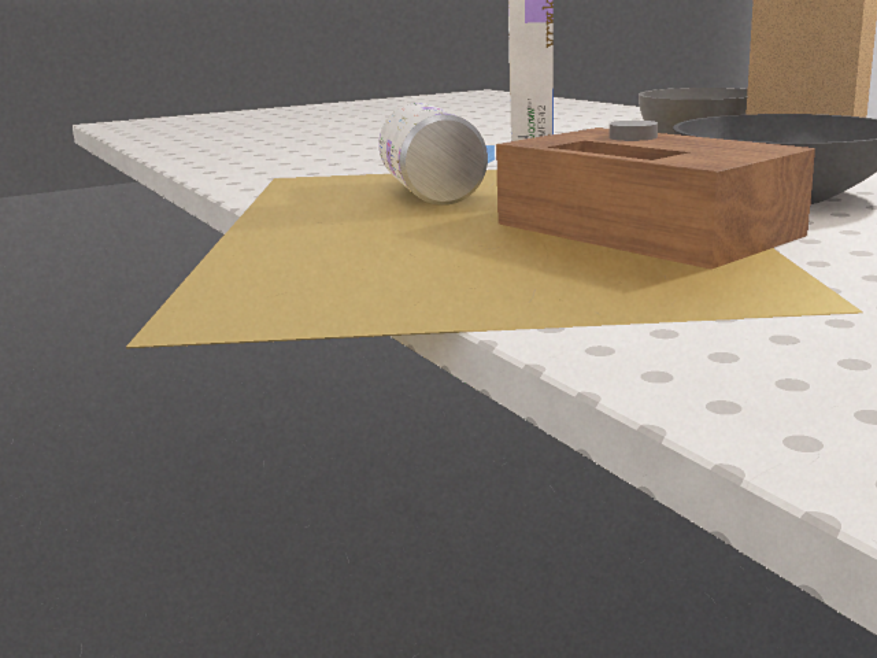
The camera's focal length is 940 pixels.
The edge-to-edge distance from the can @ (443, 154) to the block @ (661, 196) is 66 millimetres.
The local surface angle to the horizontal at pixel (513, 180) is 90°.
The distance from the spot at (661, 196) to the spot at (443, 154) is 233 millimetres.
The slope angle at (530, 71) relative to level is 90°.
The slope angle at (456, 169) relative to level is 90°.
